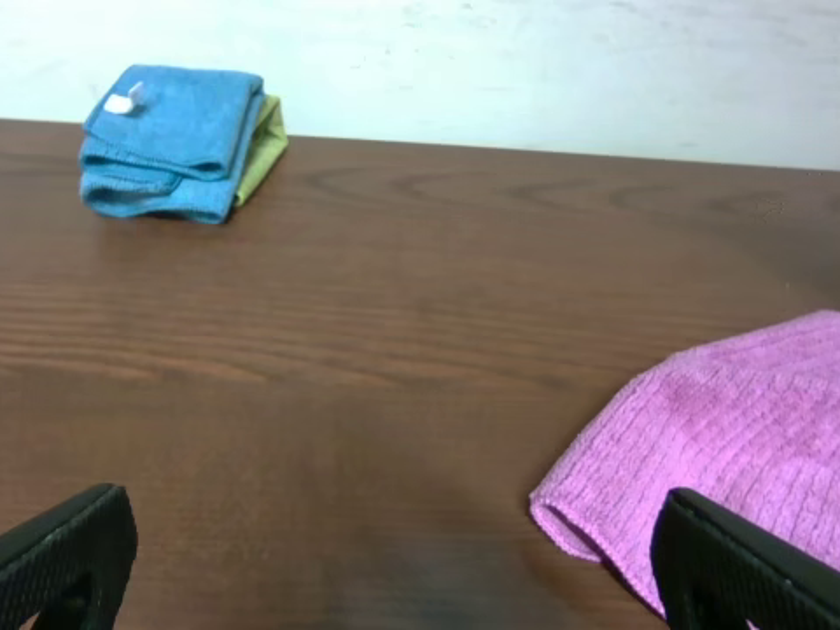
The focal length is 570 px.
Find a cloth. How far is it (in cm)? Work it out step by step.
Location: (165, 151)
Edges: (86, 137), (246, 149)
Size in pixels = sqrt((246 - 86)^2 + (149 - 137)^2) = 160 px
Actual size: about 11.8 cm
Depth = focal length * actual size / size in pixels = 570 * 11.8 / 160 = 42.0 cm
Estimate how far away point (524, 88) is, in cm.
59.3
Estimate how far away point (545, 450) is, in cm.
30.2
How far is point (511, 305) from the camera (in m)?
0.400
